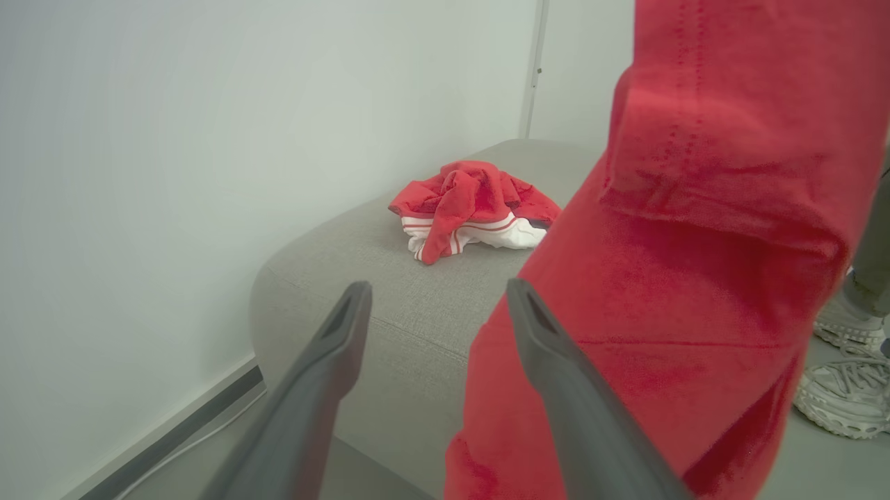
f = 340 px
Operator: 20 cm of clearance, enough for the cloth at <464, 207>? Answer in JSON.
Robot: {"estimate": true}
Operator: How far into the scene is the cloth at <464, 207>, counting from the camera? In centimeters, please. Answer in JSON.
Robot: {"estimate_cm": 40.7}
